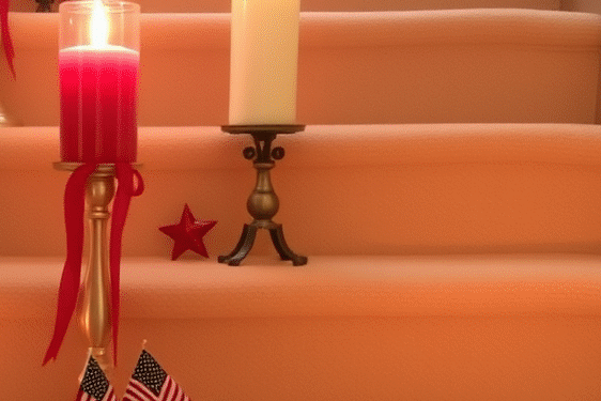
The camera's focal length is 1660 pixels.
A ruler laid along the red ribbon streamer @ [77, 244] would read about 0.21 m.
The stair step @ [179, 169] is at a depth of 1.94 m.
